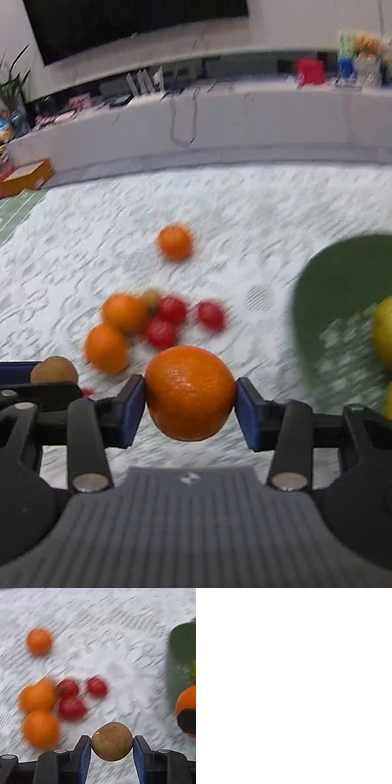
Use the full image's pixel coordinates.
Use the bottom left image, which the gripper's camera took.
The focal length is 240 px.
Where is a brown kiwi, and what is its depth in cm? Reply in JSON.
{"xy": [112, 742], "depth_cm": 14.3}
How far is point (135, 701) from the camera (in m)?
0.334
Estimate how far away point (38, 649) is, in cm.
34.5
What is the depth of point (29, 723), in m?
0.238
